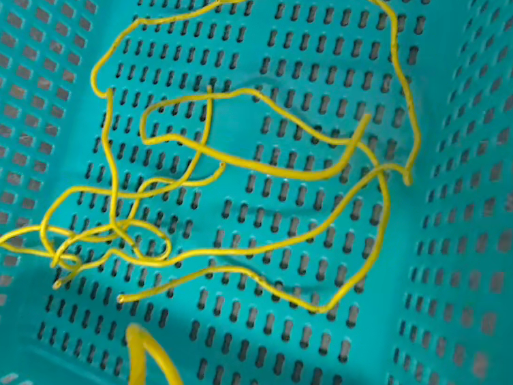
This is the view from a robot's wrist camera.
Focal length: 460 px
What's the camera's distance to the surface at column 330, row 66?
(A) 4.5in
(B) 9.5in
B
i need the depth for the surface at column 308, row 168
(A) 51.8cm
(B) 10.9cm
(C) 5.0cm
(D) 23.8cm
D
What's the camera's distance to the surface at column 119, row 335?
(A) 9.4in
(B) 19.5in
A
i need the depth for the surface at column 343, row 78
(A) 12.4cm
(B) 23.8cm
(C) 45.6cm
B
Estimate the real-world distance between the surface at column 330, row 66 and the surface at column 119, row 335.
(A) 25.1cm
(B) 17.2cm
B
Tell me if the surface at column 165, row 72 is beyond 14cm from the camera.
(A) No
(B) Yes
B
